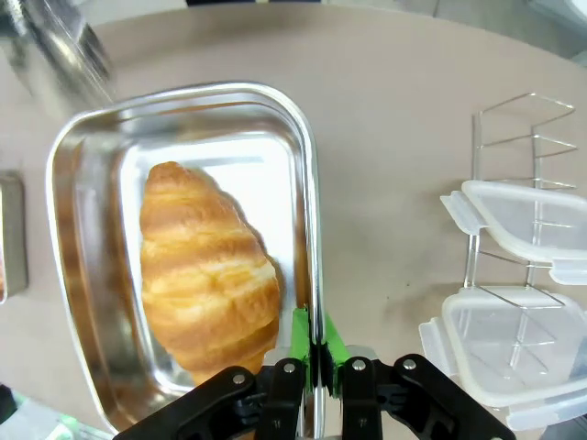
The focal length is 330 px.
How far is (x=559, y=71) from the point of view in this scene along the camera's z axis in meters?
0.29

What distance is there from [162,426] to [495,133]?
15.16 inches

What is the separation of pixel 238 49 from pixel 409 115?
0.645 ft

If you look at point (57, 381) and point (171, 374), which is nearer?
point (171, 374)

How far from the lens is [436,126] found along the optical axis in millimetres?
316

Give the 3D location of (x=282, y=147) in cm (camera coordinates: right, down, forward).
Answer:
(-0.6, -4.0, 16.2)

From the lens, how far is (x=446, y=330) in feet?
0.85

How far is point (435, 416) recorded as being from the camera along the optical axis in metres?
0.08

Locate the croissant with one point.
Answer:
(209,276)

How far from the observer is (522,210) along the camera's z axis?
0.32m

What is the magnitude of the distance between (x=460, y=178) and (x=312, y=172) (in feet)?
0.87

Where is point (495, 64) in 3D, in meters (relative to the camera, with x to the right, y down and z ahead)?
(0.235, -0.190, 0.302)

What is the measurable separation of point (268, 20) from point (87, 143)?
26.4cm

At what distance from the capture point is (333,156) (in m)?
0.33

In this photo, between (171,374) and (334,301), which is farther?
(334,301)

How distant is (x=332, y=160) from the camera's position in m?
0.33

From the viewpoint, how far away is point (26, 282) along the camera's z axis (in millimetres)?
368

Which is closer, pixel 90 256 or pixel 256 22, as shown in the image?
pixel 90 256
